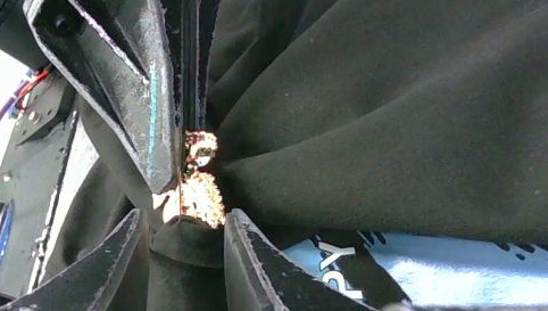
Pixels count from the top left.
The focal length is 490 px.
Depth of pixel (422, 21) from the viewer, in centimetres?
About 17.6cm from the camera.
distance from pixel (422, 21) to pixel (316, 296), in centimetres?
approx 12.3cm
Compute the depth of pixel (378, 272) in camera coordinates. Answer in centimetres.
About 14.6cm.
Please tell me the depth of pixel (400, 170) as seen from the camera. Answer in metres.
Depth: 0.143m.
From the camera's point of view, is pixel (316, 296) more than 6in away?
No
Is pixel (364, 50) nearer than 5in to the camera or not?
No
